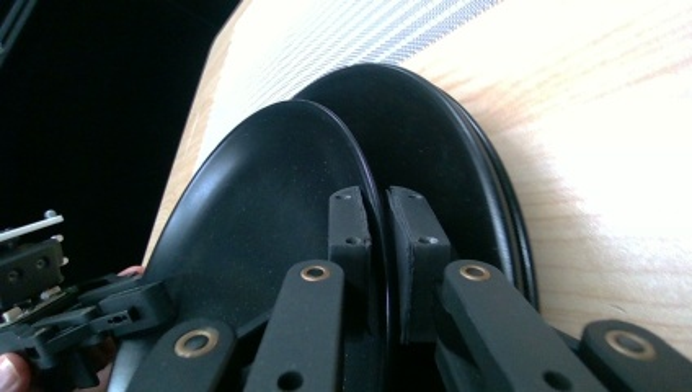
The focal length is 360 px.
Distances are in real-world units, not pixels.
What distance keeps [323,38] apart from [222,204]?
158 millimetres

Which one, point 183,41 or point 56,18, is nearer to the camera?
point 56,18

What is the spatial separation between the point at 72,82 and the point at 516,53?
1.396m

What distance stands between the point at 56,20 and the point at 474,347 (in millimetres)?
1477

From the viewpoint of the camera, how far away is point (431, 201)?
0.324ft

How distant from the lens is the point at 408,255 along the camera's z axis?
0.075 meters

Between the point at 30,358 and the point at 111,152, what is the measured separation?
4.039 ft

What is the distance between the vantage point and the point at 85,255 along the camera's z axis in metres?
1.210

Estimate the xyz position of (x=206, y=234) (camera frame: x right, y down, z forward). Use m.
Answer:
(-0.088, 0.025, 0.225)

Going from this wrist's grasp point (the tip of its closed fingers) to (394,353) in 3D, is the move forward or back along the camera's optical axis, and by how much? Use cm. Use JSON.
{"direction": "back", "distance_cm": 3.3}

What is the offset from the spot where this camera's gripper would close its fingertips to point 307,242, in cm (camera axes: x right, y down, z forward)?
(-2.6, 1.5, 5.2)

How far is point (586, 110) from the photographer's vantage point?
0.109 meters

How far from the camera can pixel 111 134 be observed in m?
1.214

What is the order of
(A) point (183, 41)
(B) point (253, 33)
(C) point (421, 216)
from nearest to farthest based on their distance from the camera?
(C) point (421, 216) < (B) point (253, 33) < (A) point (183, 41)

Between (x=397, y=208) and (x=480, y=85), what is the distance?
0.083m

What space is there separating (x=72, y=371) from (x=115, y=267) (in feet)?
4.118

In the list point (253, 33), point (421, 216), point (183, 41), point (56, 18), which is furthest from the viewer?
point (183, 41)

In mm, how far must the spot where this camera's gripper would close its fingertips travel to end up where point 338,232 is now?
34

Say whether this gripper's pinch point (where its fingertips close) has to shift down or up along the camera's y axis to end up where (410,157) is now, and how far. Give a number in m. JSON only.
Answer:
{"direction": "up", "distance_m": 0.019}

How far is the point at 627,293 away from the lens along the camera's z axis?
0.287 ft

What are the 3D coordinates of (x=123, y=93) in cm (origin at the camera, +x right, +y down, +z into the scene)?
(-76.8, -35.2, 121.8)

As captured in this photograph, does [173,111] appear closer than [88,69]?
No

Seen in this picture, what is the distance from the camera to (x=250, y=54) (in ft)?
1.476

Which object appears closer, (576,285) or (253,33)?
(576,285)

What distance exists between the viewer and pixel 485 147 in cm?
9.2

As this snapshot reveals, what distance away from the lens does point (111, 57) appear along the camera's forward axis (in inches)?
46.59

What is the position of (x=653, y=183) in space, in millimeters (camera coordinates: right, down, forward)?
(79, -3, 90)
